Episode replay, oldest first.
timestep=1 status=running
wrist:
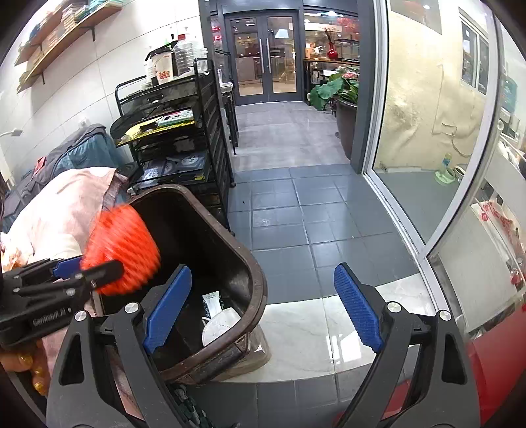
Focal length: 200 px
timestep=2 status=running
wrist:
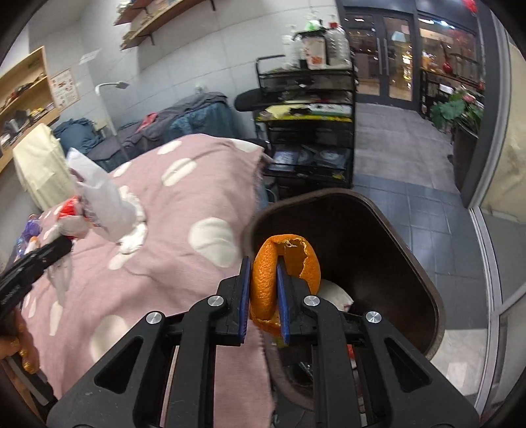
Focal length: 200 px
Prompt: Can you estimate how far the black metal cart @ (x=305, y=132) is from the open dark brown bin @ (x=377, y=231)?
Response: 0.595 m.

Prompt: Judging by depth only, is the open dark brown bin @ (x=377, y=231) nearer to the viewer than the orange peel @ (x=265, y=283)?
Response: No.

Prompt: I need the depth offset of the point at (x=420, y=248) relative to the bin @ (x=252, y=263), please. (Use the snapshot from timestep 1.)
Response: 0.641 m.

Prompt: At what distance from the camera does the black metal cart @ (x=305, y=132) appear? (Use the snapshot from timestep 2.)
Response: 0.756 m.

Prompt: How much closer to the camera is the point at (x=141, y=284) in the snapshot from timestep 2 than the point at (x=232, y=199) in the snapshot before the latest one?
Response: 1.175 m.

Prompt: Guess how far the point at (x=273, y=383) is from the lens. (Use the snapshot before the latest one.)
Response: 0.553 m.

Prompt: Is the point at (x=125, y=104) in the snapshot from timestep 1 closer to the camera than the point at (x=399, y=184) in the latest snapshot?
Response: Yes.

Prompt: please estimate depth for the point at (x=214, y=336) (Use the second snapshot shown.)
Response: 0.063 m.

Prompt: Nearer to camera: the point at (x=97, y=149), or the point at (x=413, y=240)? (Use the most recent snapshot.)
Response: The point at (x=413, y=240).

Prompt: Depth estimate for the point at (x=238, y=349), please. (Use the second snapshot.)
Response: 0.155 m.

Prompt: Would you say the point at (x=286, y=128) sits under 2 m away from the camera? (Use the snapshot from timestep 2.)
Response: Yes.

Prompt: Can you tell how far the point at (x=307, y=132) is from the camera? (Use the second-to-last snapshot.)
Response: 2.440 m.

